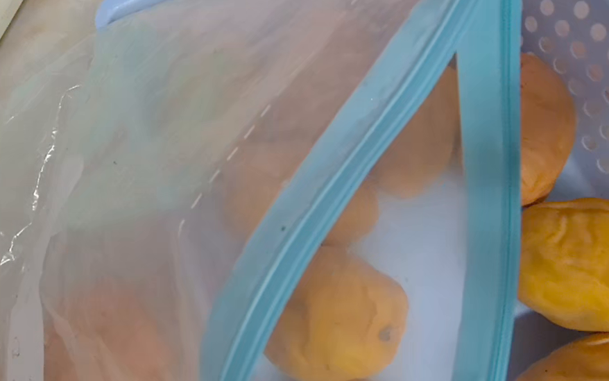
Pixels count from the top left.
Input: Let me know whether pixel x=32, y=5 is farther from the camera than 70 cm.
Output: no
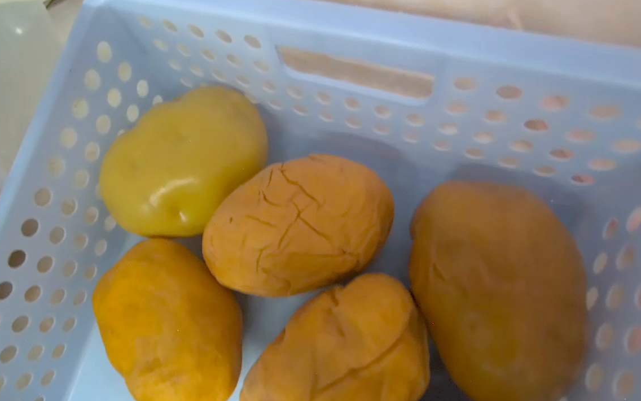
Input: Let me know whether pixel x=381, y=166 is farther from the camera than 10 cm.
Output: yes
